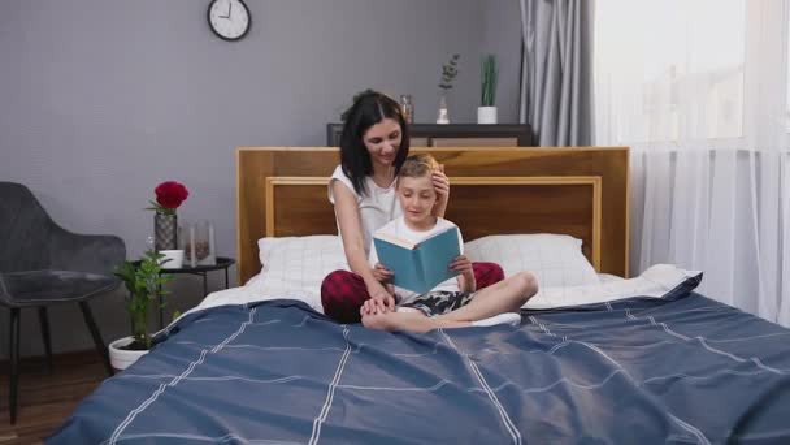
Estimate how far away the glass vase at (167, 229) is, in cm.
266.8
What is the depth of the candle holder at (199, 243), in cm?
271.3
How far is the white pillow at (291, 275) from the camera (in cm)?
222.7
